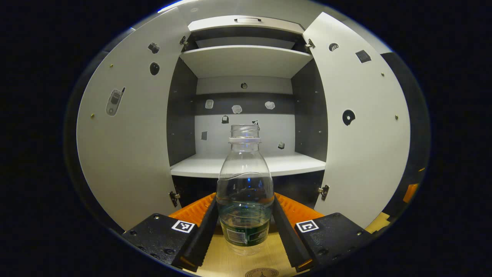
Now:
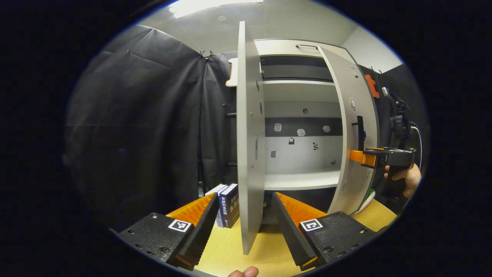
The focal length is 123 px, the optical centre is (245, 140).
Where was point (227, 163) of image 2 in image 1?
hidden
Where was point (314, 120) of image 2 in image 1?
[255, 96]
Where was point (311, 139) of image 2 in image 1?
[250, 117]
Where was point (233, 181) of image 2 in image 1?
hidden
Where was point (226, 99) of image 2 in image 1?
hidden
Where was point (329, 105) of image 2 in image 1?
[274, 79]
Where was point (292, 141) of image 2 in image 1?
[226, 120]
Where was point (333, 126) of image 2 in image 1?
[278, 102]
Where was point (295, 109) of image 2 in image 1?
[231, 84]
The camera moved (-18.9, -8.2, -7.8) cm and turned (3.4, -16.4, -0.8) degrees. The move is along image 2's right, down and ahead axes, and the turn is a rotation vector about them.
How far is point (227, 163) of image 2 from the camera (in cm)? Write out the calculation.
In image 1: hidden, so can't triangulate
Depth ≈ 81.4 cm
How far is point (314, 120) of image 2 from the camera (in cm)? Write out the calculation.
In image 1: (255, 96)
Lens distortion: too large to triangulate
Depth ≈ 61.7 cm
